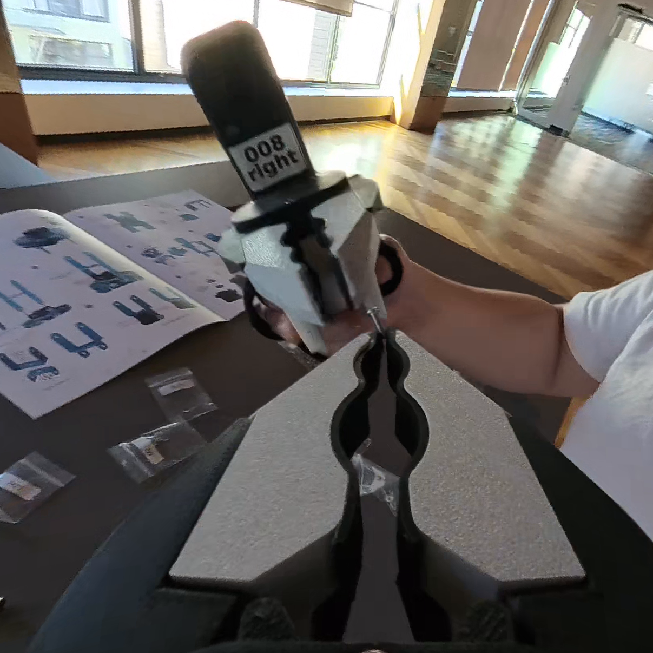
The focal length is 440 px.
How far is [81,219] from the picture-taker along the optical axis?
0.636 meters

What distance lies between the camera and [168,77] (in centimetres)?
415.3

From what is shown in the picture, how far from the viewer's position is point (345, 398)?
101 millimetres

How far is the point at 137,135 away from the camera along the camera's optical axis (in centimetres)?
393.5

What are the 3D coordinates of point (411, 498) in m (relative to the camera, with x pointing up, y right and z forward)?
(-0.030, 0.015, 0.073)

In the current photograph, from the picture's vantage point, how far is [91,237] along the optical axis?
0.600m

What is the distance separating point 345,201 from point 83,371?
0.316 metres

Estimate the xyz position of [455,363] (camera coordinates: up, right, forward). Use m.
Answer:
(-0.038, 0.129, 0.414)

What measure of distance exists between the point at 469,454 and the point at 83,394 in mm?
405

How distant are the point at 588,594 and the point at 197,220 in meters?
0.716

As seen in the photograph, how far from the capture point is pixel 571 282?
345.1 cm

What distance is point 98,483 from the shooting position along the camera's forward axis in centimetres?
34.3

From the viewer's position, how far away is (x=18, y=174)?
1.580m

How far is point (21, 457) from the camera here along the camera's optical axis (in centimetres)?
35.2

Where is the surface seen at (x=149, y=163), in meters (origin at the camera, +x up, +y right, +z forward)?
(1.160, -1.245, 3.569)
